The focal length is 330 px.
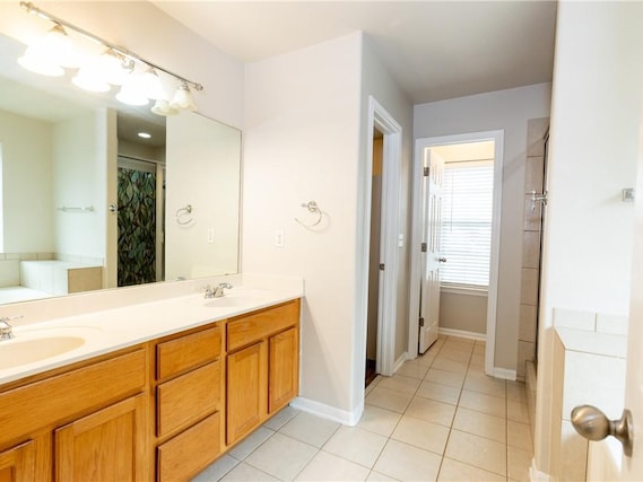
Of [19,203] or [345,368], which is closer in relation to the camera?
[19,203]

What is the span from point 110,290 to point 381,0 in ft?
6.89

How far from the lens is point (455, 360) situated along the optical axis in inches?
129

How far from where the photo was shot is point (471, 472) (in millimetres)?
1727

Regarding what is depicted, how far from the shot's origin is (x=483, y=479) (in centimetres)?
168

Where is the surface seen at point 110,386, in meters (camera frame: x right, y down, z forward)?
(-0.77, 0.53, 1.18)

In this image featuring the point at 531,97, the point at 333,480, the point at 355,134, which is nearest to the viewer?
the point at 333,480

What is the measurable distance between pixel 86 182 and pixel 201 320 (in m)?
0.91

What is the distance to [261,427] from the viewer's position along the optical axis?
2084 mm

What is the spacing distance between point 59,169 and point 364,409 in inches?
90.8

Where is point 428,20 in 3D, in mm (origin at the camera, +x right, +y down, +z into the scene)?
(626, -1289, 1935)

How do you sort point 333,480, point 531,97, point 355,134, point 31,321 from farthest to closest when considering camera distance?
point 531,97 → point 355,134 → point 333,480 → point 31,321

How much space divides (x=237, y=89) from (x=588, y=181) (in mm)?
2211

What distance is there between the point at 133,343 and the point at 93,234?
741 millimetres

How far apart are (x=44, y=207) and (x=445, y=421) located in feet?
8.49

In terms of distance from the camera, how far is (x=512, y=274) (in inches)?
113

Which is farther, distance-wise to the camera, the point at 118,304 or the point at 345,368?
the point at 345,368

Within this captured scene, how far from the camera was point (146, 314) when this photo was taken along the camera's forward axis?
64.5 inches

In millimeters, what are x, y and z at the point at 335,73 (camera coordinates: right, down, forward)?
(86, -1079, 2125)

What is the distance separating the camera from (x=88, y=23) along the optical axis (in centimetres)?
155

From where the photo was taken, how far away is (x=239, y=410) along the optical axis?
176cm

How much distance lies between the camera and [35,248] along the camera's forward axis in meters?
1.48

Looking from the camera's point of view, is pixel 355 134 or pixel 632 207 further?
pixel 355 134
